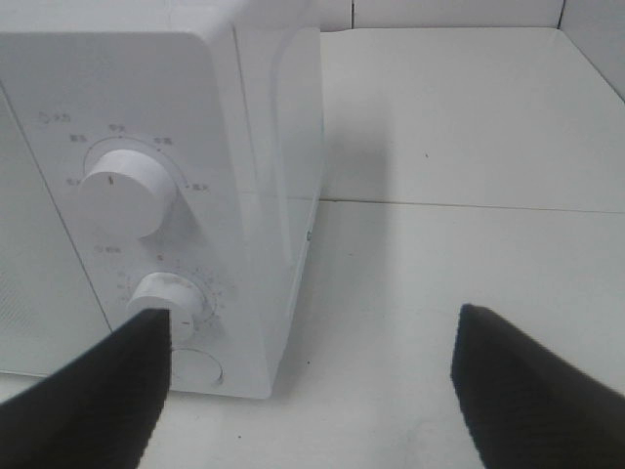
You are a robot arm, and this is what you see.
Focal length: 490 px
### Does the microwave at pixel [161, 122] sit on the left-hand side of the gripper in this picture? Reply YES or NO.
YES.

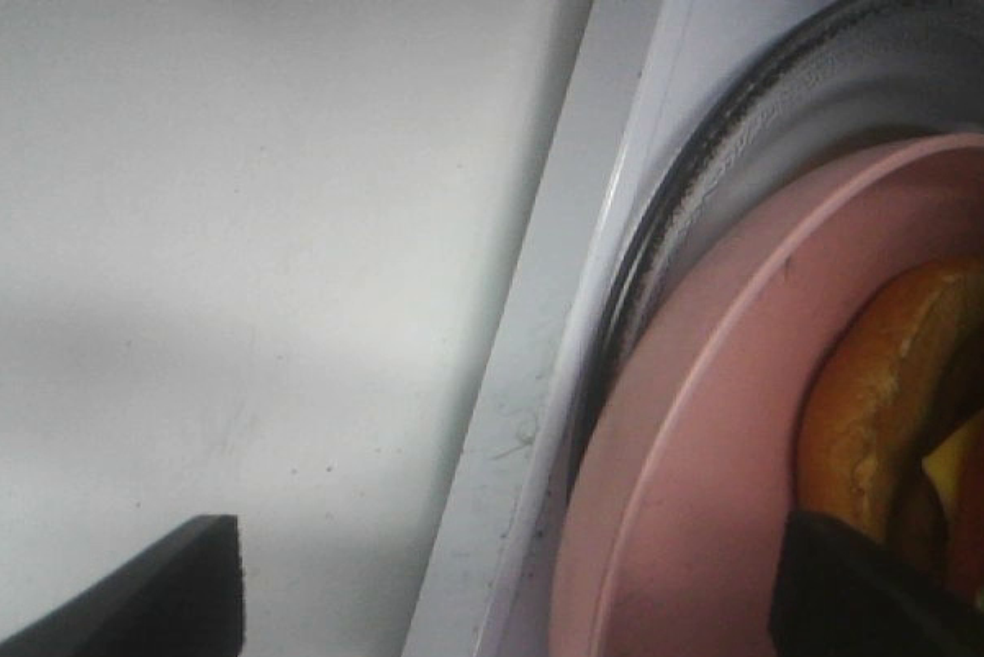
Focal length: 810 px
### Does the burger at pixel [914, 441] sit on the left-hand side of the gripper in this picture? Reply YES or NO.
NO.

